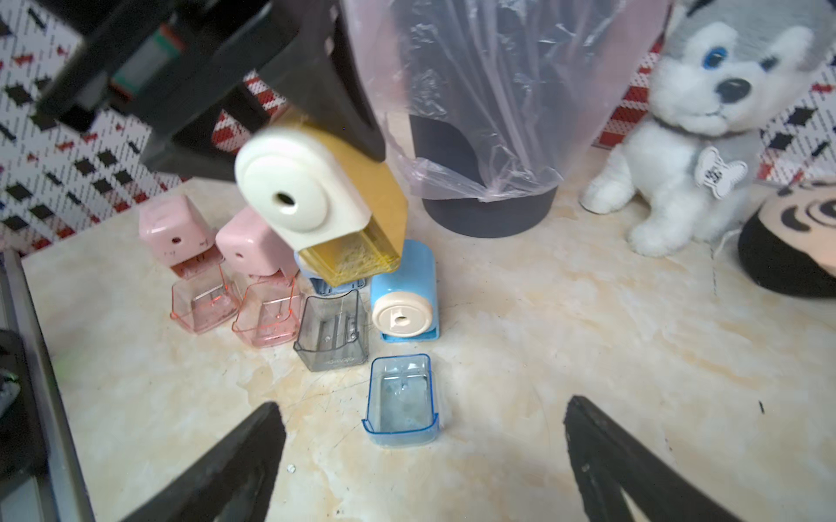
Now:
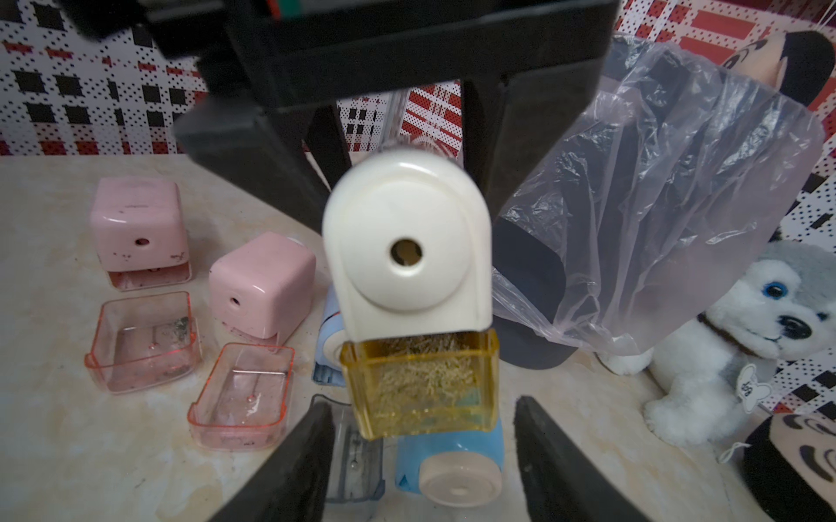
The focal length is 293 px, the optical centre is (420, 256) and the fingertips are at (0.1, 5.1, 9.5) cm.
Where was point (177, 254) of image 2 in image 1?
[203, 241]
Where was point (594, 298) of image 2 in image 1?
[502, 147]
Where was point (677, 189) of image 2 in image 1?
[514, 9]
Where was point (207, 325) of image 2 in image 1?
[242, 282]
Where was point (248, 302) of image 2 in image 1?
[246, 253]
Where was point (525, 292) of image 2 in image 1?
[454, 167]
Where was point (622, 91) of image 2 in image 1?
out of view
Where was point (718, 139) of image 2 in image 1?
out of view
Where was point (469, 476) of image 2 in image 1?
[400, 307]
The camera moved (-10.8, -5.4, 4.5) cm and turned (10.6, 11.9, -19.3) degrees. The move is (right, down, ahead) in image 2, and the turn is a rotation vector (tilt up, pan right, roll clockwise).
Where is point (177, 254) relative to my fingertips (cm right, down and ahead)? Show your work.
In image 1: (203, 241)
Lens distortion: small
Corrected for the turn = (203, 241) rotated by (-10.6, -11.9, 19.3) degrees = (109, 201)
Parallax in x = 109 − 177 = -68 px
Pixels from centre = 109 − 420 = -311 px
Depth = (focal length × move right − pixels from centre × move ahead) ÷ parallax = (293 × (-10.8) − (-311) × 4.5) ÷ (-68) = (-3164.4 − (-1399.5)) ÷ (-68) = -1764.9 ÷ (-68) = 26.0 cm
Right of the camera = (x − centre x) × depth ÷ focal length = (177 − 420) × 26.0 ÷ 293 = -21.6 cm
Down from the camera = (y − centre y) × depth ÷ focal length = (254 − 256) × 26.0 ÷ 293 = -0.2 cm
From the fingertips = (right, down, depth) − fingertips = (-21.6, -0.2, 26.0) − (0.1, 5.1, 9.5) = (-21.7, -5.3, 16.5) cm
Between the fingers? no
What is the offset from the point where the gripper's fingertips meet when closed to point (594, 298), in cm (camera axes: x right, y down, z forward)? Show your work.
In image 1: (502, 147)
Lens distortion: small
Corrected for the turn = (502, 147) rotated by (-10.6, -11.9, 19.3) degrees = (458, 228)
Parallax in x = 458 − 594 = -136 px
Pixels from centre = 458 − 420 = 38 px
Depth = (focal length × move right − pixels from centre × move ahead) ÷ parallax = (293 × (-10.8) − 38 × 4.5) ÷ (-136) = (-3164.4 − 171) ÷ (-136) = -3335.4 ÷ (-136) = 24.5 cm
Right of the camera ≈ 14.5 cm
Down from the camera ≈ 3.2 cm
From the fingertips = (right, down, depth) − fingertips = (14.5, 3.2, 24.5) − (0.1, 5.1, 9.5) = (14.4, -1.9, 15.0) cm
Between the fingers? no
